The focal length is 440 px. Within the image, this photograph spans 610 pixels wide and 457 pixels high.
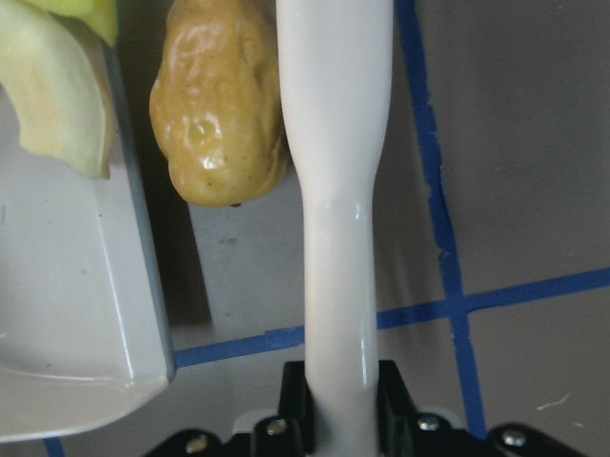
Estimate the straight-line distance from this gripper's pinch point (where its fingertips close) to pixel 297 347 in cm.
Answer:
7.8

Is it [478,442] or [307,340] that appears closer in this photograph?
[478,442]

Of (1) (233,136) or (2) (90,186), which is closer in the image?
(1) (233,136)

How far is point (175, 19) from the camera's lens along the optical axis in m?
0.169

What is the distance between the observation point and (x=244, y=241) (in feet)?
0.744

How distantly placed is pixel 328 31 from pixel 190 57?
2.32 inches

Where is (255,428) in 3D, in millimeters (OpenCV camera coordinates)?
(-13, 51, 113)

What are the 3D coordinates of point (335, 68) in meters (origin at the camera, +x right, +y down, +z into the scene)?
(0.009, -0.049, 0.134)

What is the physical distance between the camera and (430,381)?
0.237 metres

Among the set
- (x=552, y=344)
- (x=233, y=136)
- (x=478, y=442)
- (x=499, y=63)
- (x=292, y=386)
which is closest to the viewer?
(x=478, y=442)

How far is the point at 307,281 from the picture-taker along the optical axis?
13.9 centimetres

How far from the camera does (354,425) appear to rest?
0.132 meters

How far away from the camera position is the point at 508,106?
0.691 ft

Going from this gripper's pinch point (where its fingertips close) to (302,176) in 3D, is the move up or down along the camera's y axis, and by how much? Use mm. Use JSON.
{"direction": "up", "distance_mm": 75}

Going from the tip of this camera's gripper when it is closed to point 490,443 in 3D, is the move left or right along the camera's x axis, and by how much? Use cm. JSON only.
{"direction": "right", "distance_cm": 3.3}

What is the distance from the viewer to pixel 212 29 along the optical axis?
0.529ft

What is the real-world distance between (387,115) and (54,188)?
0.174 meters

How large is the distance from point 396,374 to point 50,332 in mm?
187

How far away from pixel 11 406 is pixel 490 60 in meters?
0.285

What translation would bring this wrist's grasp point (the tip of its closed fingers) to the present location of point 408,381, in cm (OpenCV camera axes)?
(4.3, 2.4, 7.7)

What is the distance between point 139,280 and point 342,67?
0.484ft

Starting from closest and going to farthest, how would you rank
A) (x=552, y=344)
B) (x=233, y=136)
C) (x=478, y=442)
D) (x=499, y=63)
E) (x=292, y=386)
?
(x=478, y=442)
(x=292, y=386)
(x=233, y=136)
(x=499, y=63)
(x=552, y=344)

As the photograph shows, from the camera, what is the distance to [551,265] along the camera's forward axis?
0.224m

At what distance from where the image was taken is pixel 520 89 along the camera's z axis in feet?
0.686

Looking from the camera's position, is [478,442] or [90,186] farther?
[90,186]

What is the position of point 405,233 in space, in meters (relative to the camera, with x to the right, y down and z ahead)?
(0.050, 0.002, 0.223)
